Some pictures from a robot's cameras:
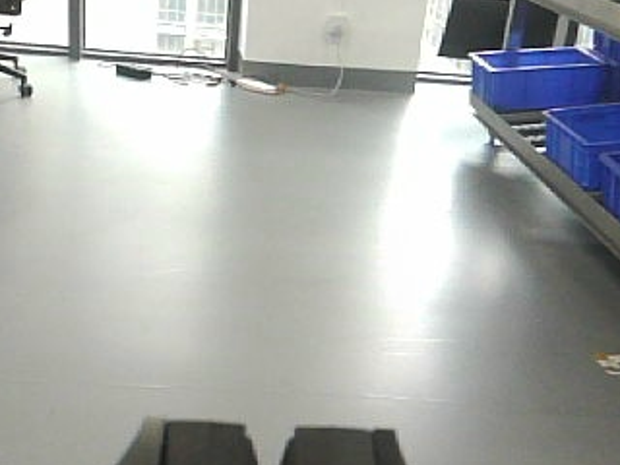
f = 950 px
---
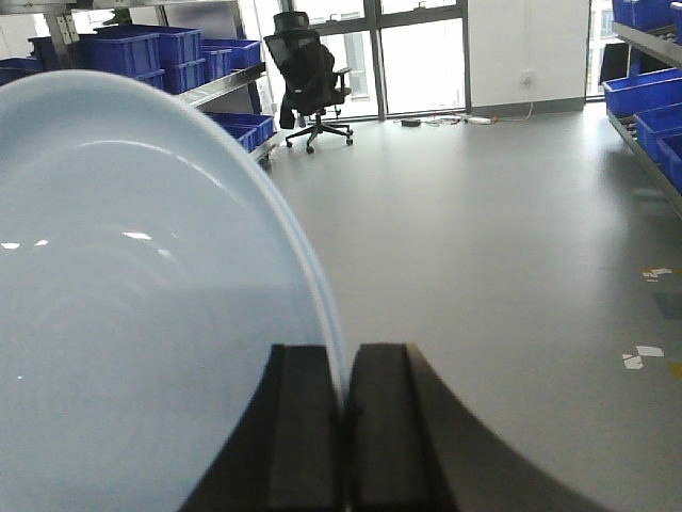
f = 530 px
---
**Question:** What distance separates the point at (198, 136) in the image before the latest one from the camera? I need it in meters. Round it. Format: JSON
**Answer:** {"estimate_m": 3.7}

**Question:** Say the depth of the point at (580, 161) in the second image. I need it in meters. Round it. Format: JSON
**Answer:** {"estimate_m": 3.2}

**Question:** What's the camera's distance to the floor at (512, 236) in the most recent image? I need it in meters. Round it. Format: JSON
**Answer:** {"estimate_m": 2.4}

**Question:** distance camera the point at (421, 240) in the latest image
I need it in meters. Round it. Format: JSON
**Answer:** {"estimate_m": 2.5}

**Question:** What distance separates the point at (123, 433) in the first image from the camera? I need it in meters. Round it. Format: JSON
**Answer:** {"estimate_m": 1.8}

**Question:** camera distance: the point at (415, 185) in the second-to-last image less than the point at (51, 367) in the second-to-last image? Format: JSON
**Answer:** {"estimate": false}

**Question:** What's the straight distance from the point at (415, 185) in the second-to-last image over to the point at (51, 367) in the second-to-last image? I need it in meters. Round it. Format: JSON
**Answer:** {"estimate_m": 1.7}

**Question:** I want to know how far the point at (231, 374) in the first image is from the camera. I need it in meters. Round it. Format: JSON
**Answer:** {"estimate_m": 2.0}

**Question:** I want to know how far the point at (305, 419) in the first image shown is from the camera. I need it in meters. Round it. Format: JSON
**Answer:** {"estimate_m": 1.9}

